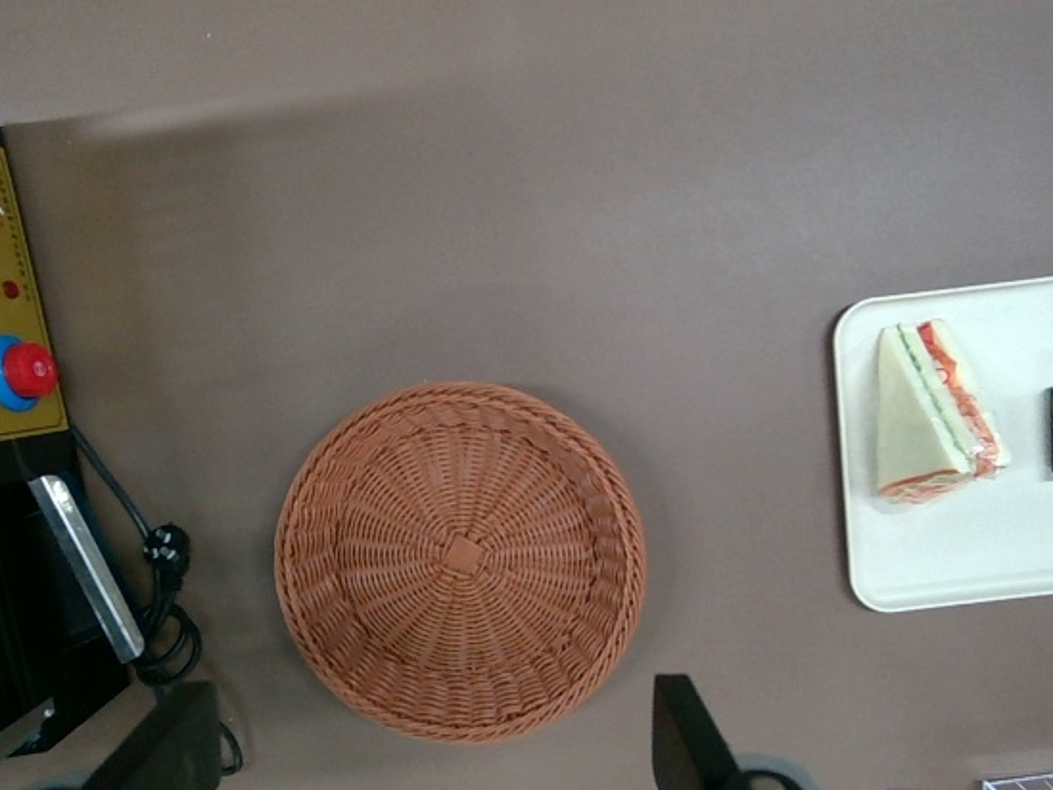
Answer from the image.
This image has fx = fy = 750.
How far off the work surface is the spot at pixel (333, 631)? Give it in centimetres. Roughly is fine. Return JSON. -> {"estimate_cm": 3}
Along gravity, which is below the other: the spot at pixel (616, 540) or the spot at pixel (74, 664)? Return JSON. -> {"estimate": "spot at pixel (616, 540)"}
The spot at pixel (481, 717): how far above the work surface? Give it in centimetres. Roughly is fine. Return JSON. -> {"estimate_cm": 4}
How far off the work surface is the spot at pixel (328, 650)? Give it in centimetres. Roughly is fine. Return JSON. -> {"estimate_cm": 4}
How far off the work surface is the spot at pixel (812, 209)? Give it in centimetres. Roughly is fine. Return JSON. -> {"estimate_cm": 0}
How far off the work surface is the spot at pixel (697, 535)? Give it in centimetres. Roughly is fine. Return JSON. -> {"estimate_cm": 0}
